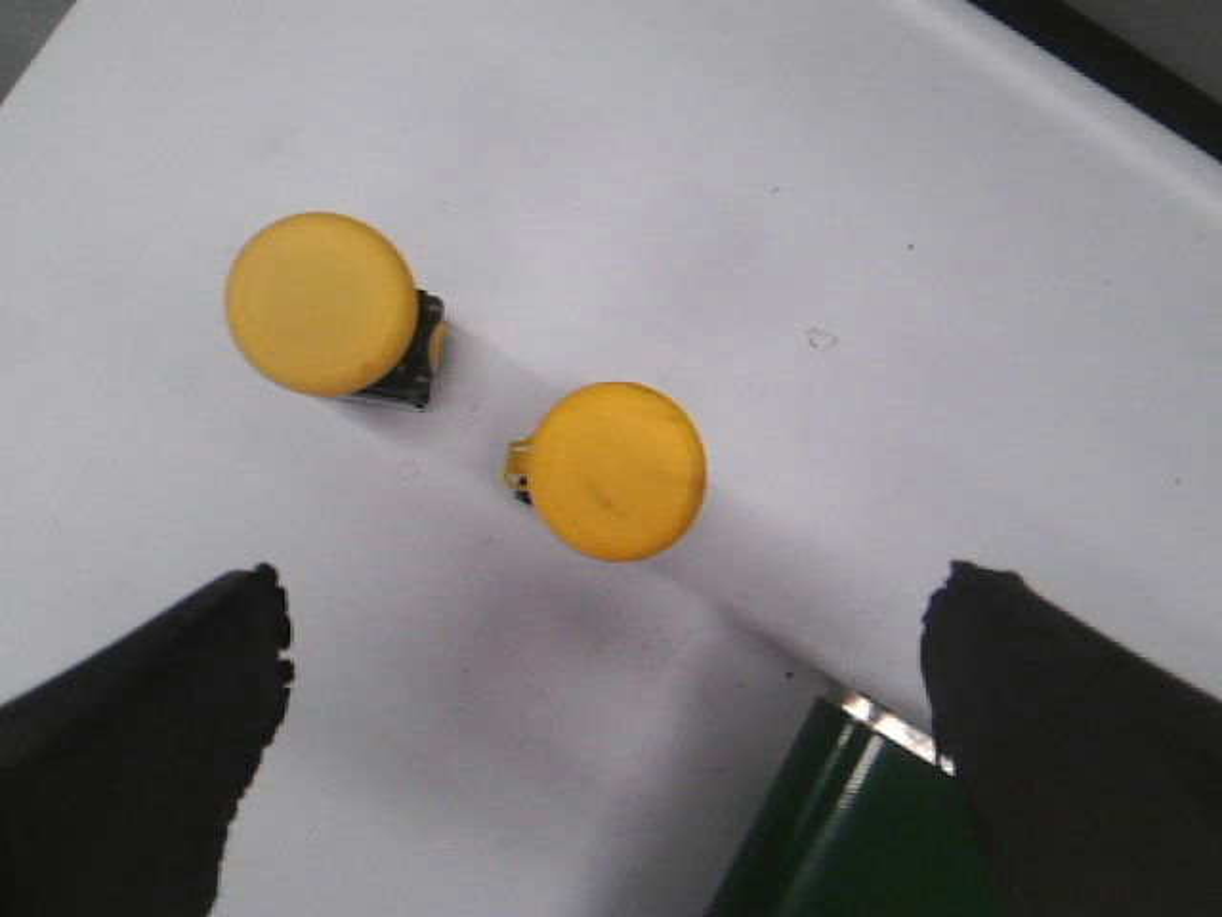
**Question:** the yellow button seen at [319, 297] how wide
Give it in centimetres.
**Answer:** I'd say 3.7 centimetres.

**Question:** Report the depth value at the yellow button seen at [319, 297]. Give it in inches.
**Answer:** Maybe 7.6 inches.

